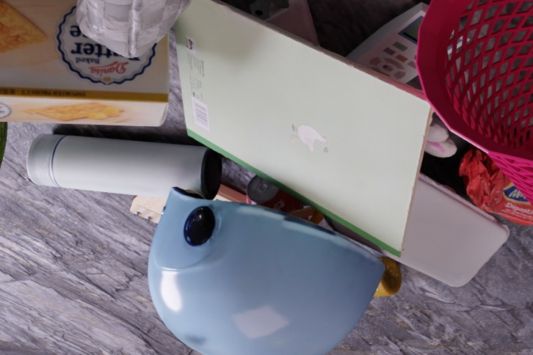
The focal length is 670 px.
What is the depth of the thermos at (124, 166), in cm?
80.9
